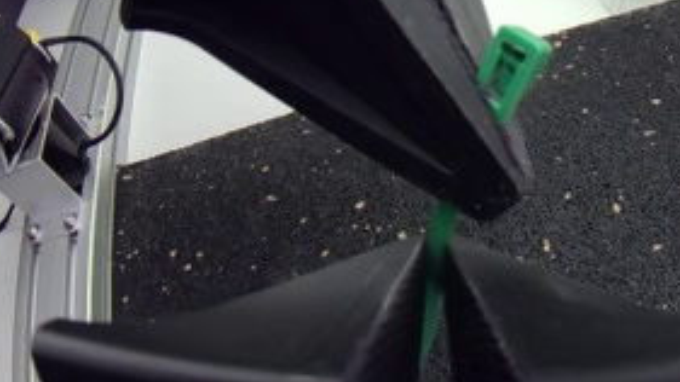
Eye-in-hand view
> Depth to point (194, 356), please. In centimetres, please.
I'd estimate 4.4 cm.
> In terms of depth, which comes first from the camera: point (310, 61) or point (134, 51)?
Pretty sure it's point (310, 61).
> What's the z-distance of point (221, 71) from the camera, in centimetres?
The depth is 47.8 cm.
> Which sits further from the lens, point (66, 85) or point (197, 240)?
I'd go with point (66, 85).
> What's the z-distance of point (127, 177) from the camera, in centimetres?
It's 42.4 cm away.
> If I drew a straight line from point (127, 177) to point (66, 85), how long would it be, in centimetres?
The distance is about 14.0 cm.
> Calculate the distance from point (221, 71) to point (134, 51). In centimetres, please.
That's roughly 11.6 cm.
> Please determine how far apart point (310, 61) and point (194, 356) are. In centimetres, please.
Best guess: 6.6 cm.
